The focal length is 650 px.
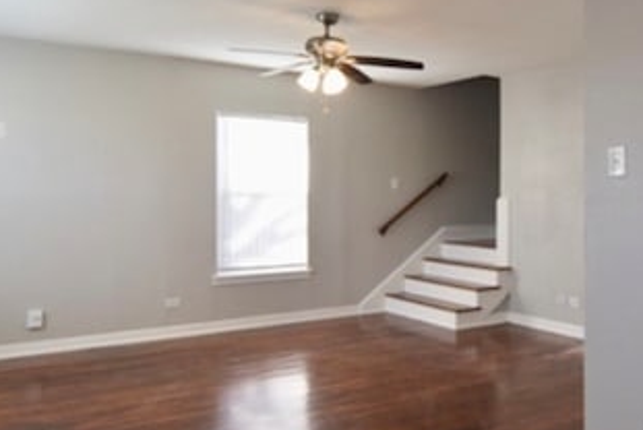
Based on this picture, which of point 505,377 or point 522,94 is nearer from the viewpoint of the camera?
point 505,377

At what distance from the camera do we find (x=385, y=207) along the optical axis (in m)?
7.34

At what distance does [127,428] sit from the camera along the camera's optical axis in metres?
3.83

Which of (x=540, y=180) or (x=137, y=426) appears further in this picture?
(x=540, y=180)

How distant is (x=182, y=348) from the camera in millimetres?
5787

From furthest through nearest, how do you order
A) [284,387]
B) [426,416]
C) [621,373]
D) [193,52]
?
1. [193,52]
2. [284,387]
3. [426,416]
4. [621,373]

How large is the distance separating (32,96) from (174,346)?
7.70ft

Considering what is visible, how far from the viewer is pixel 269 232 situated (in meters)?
6.75

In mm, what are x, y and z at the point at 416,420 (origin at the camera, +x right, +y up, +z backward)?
(558, -1175, -3730)

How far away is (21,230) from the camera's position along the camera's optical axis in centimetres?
565

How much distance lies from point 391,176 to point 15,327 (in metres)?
3.85

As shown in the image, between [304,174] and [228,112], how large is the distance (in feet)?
3.31

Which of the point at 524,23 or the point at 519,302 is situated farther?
the point at 519,302

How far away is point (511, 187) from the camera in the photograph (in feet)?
21.6

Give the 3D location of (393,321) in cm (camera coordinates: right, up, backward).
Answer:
(77, -109, -670)

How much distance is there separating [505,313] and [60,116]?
14.8 ft

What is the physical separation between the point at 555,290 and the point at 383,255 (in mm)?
2011

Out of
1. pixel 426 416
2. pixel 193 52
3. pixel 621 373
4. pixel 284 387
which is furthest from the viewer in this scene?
pixel 193 52

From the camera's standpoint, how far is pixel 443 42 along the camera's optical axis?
17.0 ft

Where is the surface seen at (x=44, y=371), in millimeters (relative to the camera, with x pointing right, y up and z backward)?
(-1964, -1130, -5161)

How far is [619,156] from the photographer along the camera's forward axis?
2624mm

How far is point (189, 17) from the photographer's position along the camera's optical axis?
15.5 ft

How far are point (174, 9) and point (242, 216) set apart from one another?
8.19 feet
